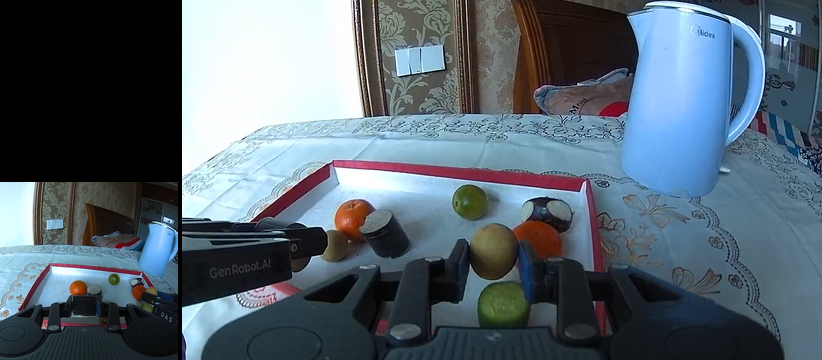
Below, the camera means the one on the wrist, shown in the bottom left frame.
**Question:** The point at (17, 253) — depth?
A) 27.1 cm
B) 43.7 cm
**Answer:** B)

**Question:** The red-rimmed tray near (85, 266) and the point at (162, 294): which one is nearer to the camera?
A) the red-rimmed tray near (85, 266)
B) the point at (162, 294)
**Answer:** B)

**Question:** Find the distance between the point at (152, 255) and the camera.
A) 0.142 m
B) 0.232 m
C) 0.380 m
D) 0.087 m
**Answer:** C)

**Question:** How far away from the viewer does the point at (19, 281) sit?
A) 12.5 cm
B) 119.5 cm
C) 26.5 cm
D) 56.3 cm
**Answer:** C)

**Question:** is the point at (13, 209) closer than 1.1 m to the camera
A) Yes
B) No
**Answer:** A)

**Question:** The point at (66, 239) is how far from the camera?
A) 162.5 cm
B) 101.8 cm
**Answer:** B)

